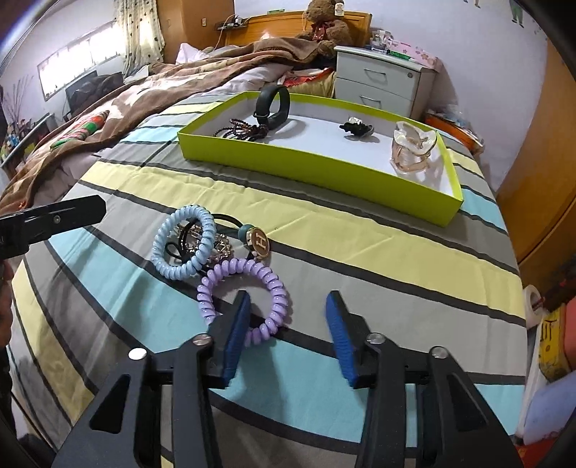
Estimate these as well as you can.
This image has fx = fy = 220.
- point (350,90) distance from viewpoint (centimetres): 82.1
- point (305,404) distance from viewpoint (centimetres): 9.1
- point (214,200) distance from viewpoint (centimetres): 17.7
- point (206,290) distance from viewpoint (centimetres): 12.2
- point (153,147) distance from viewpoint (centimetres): 24.7
